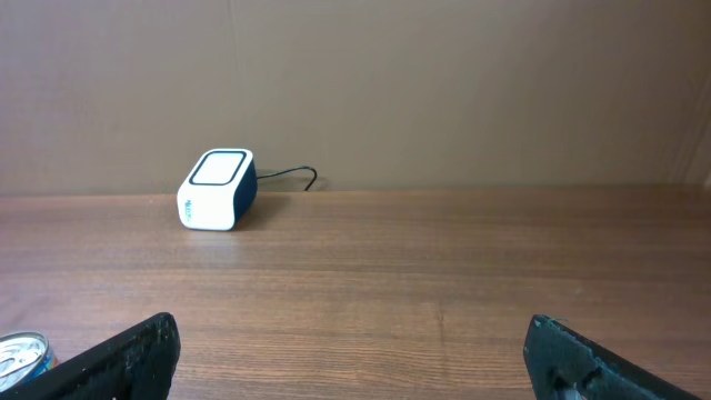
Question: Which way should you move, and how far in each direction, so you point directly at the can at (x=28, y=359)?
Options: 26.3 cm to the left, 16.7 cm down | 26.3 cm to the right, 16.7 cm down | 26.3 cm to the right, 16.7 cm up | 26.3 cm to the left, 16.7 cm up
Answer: 26.3 cm to the left, 16.7 cm down

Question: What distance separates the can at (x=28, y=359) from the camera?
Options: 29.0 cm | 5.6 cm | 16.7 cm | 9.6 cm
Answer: 29.0 cm

